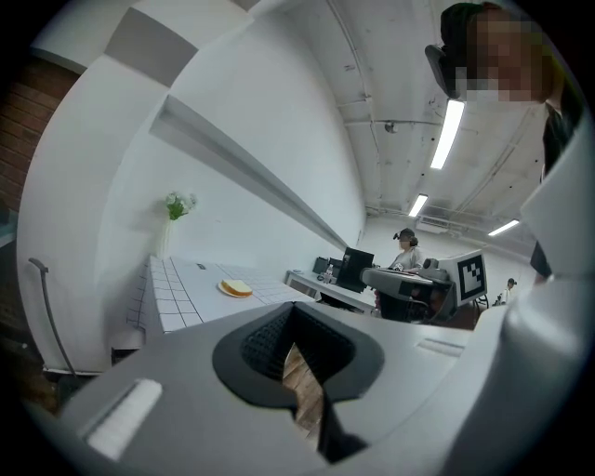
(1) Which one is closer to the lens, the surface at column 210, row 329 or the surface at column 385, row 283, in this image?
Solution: the surface at column 210, row 329
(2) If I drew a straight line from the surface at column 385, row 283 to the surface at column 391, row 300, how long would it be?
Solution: about 3 cm
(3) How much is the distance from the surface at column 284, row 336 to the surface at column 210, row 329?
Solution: about 5 cm
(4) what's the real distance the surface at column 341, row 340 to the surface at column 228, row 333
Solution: about 6 cm
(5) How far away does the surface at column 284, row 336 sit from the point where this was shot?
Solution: about 9 cm
